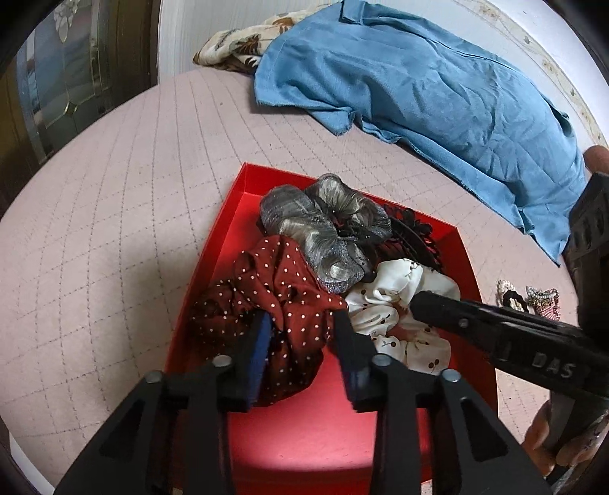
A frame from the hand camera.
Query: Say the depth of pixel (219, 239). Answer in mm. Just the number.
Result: 166
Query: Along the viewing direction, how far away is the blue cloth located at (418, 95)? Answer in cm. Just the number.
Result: 32.7
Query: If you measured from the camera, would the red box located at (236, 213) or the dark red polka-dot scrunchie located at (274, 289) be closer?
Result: dark red polka-dot scrunchie
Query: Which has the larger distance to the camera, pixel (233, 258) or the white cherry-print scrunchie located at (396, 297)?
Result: pixel (233, 258)
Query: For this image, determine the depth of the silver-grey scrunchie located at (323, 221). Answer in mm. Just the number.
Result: 139
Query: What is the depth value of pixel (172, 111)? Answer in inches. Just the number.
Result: 11.9
